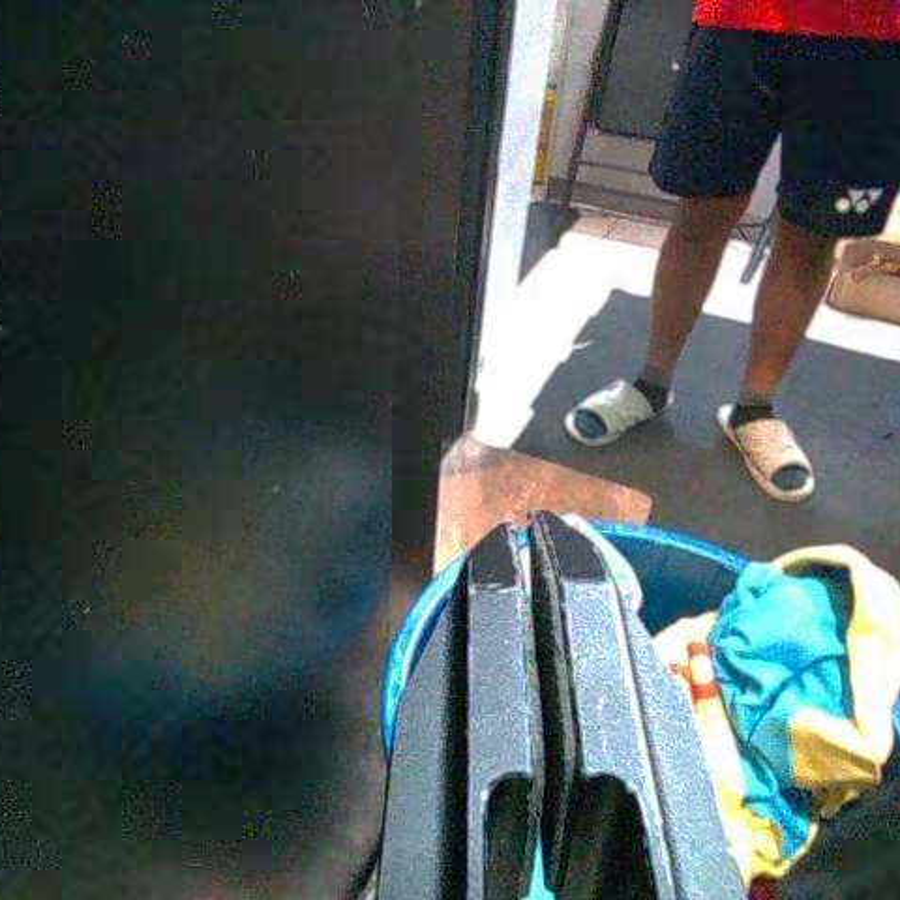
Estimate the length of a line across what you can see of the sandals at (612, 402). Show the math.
Actual span: about 10.1 cm
Edges: (604, 388), (629, 430)
Span in the image = sqrt((629 - 604)^2 + (430 - 388)^2) = 49 px
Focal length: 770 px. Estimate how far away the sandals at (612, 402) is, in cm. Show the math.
Distance from the camera = focal length * actual span / span in the image = 770 * 10.1 / 49 = 158.7 cm
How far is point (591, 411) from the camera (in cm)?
156.0
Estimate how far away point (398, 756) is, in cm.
7.4
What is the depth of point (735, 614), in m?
0.524
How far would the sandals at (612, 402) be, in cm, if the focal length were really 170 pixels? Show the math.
Distance from the camera = focal length * actual span / span in the image = 170 * 10.1 / 49 = 35.0 cm
